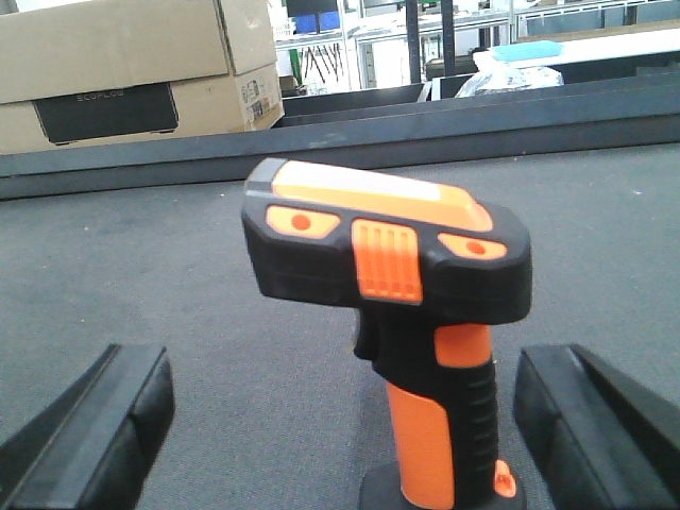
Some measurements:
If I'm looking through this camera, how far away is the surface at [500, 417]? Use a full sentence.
The camera is separated from the surface at [500, 417] by 12.6 inches.
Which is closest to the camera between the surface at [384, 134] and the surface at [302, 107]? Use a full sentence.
Depth-wise, of the surface at [384, 134] and the surface at [302, 107], the nearer is the surface at [384, 134].
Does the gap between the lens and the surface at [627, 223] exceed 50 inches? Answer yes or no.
no
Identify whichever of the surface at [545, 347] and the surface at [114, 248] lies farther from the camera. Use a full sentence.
Checking the surface at [545, 347] against the surface at [114, 248], the farther from the camera turns out to be the surface at [114, 248].
